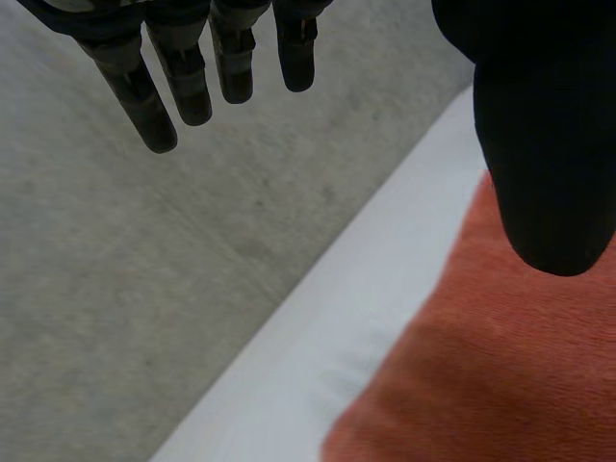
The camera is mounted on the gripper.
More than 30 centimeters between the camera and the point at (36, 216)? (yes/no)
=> yes
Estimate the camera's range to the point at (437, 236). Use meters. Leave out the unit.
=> 0.407
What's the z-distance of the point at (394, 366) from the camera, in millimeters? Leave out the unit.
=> 294
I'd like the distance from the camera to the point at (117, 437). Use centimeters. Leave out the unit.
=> 55.0
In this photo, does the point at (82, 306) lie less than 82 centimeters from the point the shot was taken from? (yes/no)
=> yes
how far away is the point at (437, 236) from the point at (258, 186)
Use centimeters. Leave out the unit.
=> 36.2
